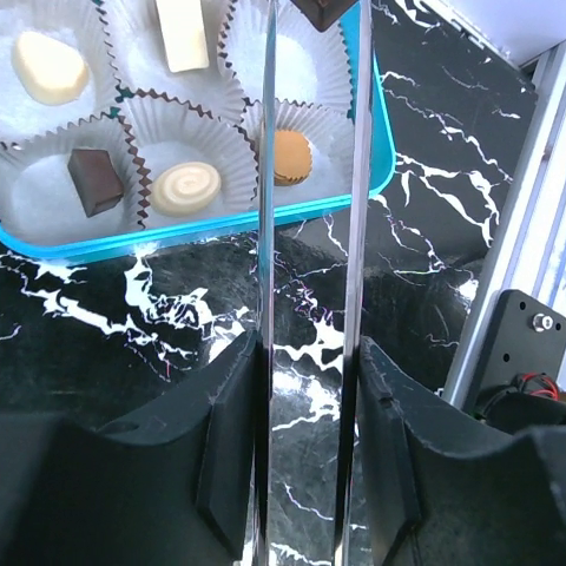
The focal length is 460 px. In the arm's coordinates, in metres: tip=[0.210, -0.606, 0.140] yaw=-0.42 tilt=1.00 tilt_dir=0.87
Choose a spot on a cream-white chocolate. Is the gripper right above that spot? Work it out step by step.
Cream-white chocolate: pixel (188, 188)
Going straight down, the gripper lands at: (224, 336)
Offset right in the picture ≈ -0.025 m
Offset up in the picture ≈ 0.076 m
Picture right, in the arm's axes = (cos(yaw), sin(yaw)) = (cos(-0.42), sin(-0.42)) = (0.913, -0.408)
Picture up, in the arm's axes = (-sin(yaw), cos(yaw)) = (0.408, 0.913)
Move = offset right * picture right + offset up * picture up = -0.025 * (0.913, -0.408) + 0.076 * (0.408, 0.913) = (0.008, 0.080) m
New position = tip + move = (0.210, -0.606) + (0.008, 0.080) = (0.218, -0.526) m
Length of the move = sqrt(0.008^2 + 0.080^2) = 0.080 m
Lined up (within 0.02 m)? 0.080 >= 0.02, so no
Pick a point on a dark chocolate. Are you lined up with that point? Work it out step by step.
Dark chocolate: pixel (98, 185)
Going straight down, the gripper lands at: (224, 336)
Offset right in the picture ≈ -0.067 m
Offset up in the picture ≈ 0.070 m
Picture right, in the arm's axes = (cos(yaw), sin(yaw)) = (cos(-0.42), sin(-0.42)) = (0.913, -0.408)
Picture up, in the arm's axes = (-sin(yaw), cos(yaw)) = (0.408, 0.913)
Move = offset right * picture right + offset up * picture up = -0.067 * (0.913, -0.408) + 0.070 * (0.408, 0.913) = (-0.033, 0.091) m
New position = tip + move = (0.210, -0.606) + (-0.033, 0.091) = (0.177, -0.515) m
Length of the move = sqrt((-0.033)^2 + 0.091^2) = 0.097 m
Lined up (within 0.02 m)? 0.097 >= 0.02, so no
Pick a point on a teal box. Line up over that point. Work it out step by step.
Teal box: pixel (80, 252)
Going straight down, the gripper lands at: (224, 336)
Offset right in the picture ≈ -0.071 m
Offset up in the picture ≈ 0.035 m
Picture right, in the arm's axes = (cos(yaw), sin(yaw)) = (cos(-0.42), sin(-0.42)) = (0.913, -0.408)
Picture up, in the arm's axes = (-sin(yaw), cos(yaw)) = (0.408, 0.913)
Move = offset right * picture right + offset up * picture up = -0.071 * (0.913, -0.408) + 0.035 * (0.408, 0.913) = (-0.051, 0.061) m
New position = tip + move = (0.210, -0.606) + (-0.051, 0.061) = (0.159, -0.545) m
Length of the move = sqrt((-0.051)^2 + 0.061^2) = 0.080 m
Lined up before moving (within 0.02 m)? 0.080 >= 0.02, so no
